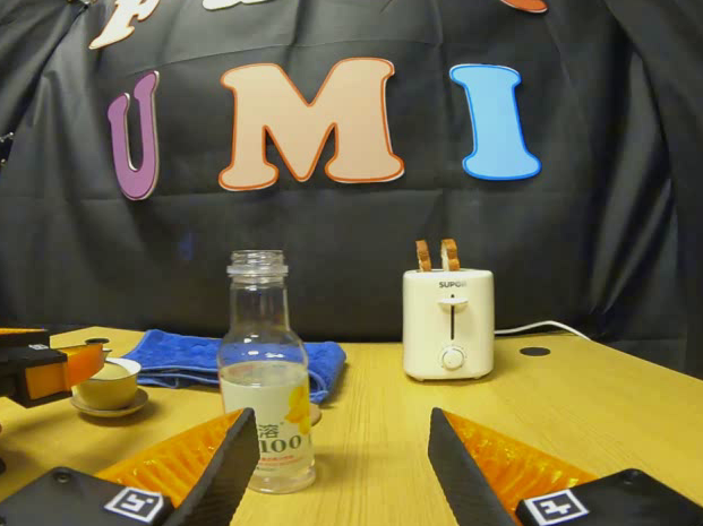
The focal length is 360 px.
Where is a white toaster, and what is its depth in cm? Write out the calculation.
Location: (445, 294)
Opposite edges: (403, 324), (494, 324)
Size in the image = 494 - 403 = 91 px
Real size ≈ 12.0 cm
Depth = focal length * real size / size in the image = 360 * 12.0 / 91 = 47.5 cm
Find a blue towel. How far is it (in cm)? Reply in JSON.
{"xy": [157, 351], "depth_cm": 50.6}
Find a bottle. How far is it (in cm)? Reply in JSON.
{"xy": [258, 354], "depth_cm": 21.3}
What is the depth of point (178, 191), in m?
0.697
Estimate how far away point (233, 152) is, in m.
0.684
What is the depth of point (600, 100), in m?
0.592
